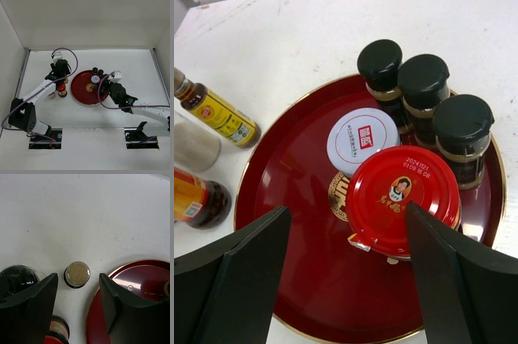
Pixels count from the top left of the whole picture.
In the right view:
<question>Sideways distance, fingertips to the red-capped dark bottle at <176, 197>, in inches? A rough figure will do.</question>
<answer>Left: 8 inches.</answer>
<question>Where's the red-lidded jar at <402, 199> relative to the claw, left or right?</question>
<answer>Right.</answer>
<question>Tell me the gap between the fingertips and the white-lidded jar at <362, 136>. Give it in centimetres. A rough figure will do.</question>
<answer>10 centimetres.</answer>
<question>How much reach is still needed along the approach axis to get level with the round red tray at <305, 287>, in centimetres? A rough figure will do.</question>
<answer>2 centimetres.</answer>
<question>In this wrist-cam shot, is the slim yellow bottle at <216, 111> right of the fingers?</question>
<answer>No.</answer>
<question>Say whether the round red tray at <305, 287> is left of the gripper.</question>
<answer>Yes.</answer>
